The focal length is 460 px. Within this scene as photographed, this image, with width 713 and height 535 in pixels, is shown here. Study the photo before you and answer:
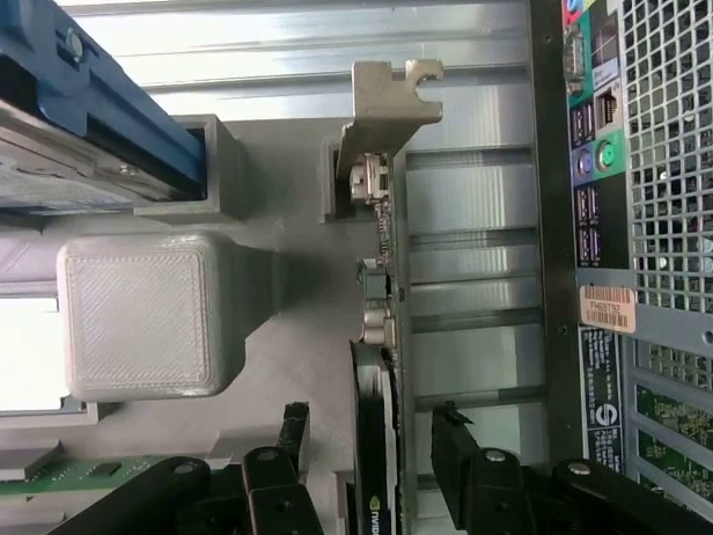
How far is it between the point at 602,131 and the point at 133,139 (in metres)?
0.170

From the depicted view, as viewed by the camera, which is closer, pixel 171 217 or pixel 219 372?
pixel 219 372

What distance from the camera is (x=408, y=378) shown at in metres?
0.219

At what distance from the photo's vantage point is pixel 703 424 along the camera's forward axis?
21.0cm

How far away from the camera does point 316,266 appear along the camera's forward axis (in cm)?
21.6

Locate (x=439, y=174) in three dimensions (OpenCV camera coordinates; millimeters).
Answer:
(40, -45, 224)

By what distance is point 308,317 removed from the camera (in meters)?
0.216

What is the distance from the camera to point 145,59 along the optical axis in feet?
0.713

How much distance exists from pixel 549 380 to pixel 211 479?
16.7cm

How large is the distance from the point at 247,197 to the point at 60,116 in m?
0.125

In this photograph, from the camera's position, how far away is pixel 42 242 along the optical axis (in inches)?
8.19

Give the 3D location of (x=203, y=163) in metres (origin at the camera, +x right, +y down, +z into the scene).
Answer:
(-0.059, -0.040, 0.176)

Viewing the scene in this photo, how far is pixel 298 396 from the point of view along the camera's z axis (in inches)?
8.52

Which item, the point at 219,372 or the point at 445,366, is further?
the point at 445,366

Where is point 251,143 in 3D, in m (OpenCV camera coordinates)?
(-0.049, -0.058, 0.214)

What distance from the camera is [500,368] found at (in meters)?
0.225

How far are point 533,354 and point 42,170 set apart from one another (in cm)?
21.3

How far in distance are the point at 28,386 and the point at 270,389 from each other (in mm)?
104

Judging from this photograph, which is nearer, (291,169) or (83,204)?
(83,204)

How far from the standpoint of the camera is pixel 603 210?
18.5 centimetres

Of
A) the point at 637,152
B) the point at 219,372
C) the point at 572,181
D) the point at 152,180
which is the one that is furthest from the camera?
the point at 572,181

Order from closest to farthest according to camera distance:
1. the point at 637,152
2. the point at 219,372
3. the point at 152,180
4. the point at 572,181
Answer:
the point at 219,372 → the point at 152,180 → the point at 637,152 → the point at 572,181

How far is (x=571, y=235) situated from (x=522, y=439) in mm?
103
